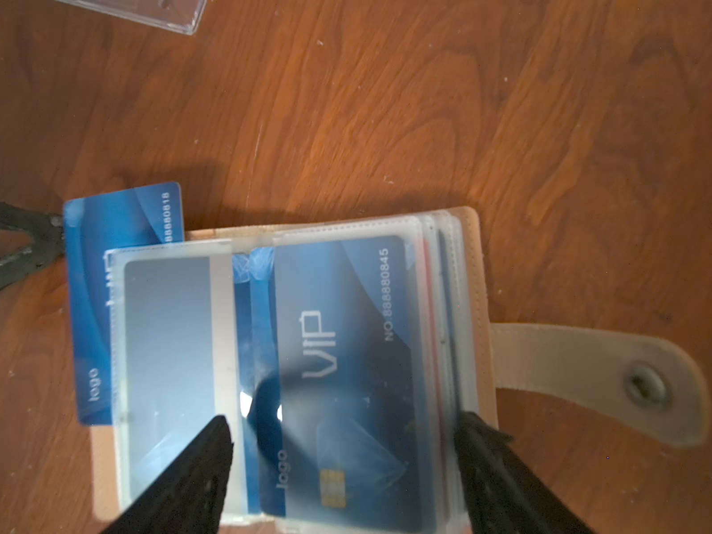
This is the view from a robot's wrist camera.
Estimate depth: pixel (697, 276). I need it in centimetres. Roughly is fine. 10 cm or so.
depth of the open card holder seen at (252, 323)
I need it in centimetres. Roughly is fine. 10 cm from the camera.
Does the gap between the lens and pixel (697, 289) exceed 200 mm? No.
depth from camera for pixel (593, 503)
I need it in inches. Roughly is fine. It's 4 in away.
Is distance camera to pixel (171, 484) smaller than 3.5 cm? No.
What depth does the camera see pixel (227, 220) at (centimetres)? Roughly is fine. Maybe 13 cm.
